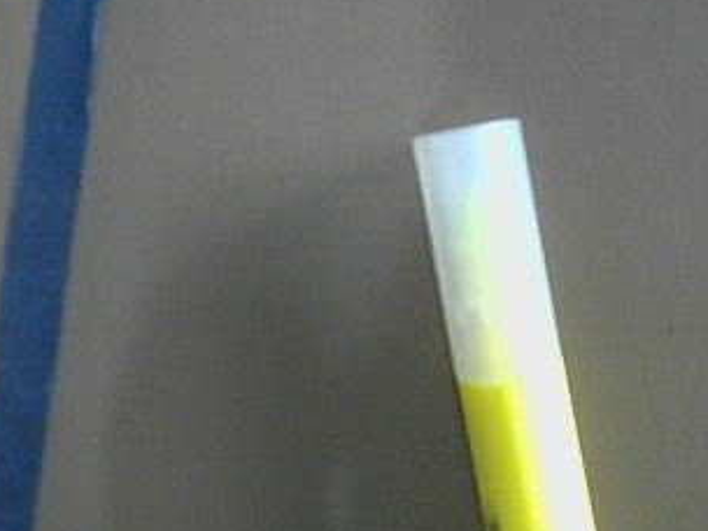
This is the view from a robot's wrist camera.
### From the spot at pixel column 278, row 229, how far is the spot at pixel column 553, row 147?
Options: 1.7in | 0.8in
1.7in

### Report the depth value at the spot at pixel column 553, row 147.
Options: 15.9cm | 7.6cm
15.9cm

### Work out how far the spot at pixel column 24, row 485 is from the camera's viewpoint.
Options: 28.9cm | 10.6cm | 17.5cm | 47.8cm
17.5cm

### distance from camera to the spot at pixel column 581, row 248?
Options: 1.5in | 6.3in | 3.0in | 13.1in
6.3in

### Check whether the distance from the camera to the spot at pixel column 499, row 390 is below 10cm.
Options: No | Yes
No

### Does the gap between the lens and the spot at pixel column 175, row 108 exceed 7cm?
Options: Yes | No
Yes

